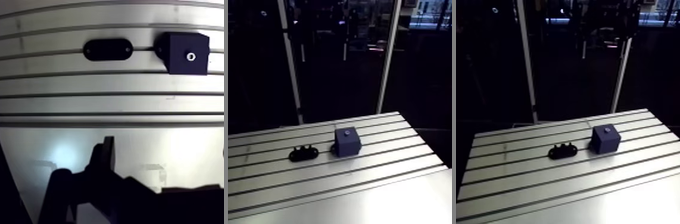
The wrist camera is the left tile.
Prompt: Which of the two, the dark blue block at (186, 54) or the table at (135, 101), is further from the camera?
Response: the table

Prompt: What would the black oval holder at (108, 49) measure tip to tip? In mm, please. No need to be exact. Say it as you would aloud.
Response: one hundred six millimetres

